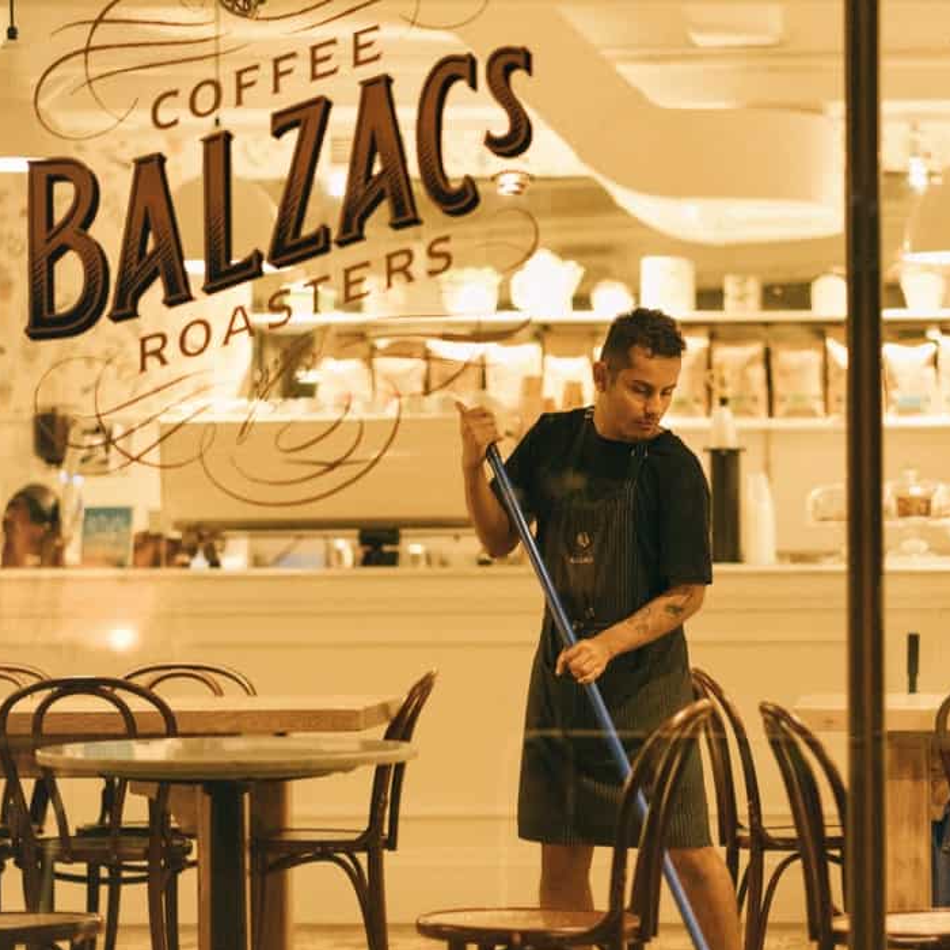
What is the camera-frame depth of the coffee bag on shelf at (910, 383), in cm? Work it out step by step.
Edge pixels: (910, 343), (910, 415)
Actual size across the view ≈ 24.2 cm
Size in the image = 415 - 343 = 72 px
Focal length ≈ 2550 px
Depth = focal length × actual size / size in the image = 2550 × 24.2 / 72 = 857.1 cm
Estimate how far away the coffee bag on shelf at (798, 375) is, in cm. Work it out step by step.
Edge pixels: (798, 334), (798, 418)
Actual size across the view ≈ 24.1 cm
Size in the image = 418 - 334 = 84 px
Depth = focal length × actual size / size in the image = 2550 × 24.1 / 84 = 731.6 cm
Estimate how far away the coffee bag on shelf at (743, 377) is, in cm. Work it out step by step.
Edge pixels: (739, 340), (739, 416)
Actual size across the view ≈ 22.2 cm
Size in the image = 416 - 340 = 76 px
Depth = focal length × actual size / size in the image = 2550 × 22.2 / 76 = 744.9 cm
